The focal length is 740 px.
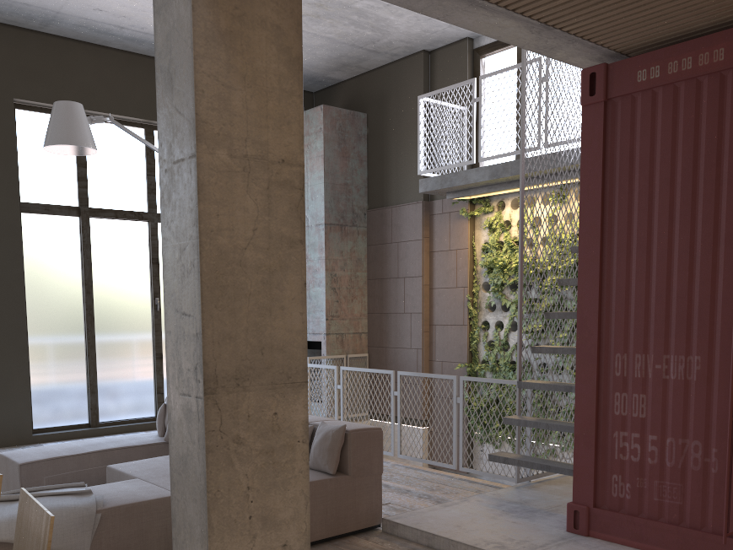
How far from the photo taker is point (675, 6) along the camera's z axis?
4307 mm

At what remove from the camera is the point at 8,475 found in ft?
20.1

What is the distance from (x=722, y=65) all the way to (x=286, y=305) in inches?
116

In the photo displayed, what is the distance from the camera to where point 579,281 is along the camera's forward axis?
5065mm

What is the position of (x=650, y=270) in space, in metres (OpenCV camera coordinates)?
(1.77, -0.02, 4.72)

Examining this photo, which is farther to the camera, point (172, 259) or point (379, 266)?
point (379, 266)

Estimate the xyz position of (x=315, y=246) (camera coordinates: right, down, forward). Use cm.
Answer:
(-74, -40, 1091)

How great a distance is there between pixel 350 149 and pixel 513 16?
22.5 feet

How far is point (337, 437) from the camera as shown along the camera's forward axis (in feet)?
17.0

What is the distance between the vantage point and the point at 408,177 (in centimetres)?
1067

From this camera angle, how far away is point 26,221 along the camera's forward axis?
9494 millimetres

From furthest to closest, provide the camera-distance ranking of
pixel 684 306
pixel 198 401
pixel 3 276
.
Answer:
pixel 3 276 → pixel 684 306 → pixel 198 401

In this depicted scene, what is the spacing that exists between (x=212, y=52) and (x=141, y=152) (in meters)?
7.98

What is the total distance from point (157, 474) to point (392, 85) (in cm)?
725

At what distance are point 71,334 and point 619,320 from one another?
7440 mm

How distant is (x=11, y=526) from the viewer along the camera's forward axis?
4028 mm

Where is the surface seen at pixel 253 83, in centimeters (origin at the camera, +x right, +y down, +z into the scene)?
(-47, -78, 318)

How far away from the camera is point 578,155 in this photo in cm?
700

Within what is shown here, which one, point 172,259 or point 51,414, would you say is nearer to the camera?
point 172,259

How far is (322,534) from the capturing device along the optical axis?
501 cm

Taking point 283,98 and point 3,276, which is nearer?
point 283,98

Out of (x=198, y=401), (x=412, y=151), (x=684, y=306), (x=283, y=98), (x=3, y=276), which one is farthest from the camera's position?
(x=412, y=151)

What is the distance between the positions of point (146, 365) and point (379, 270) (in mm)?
3654
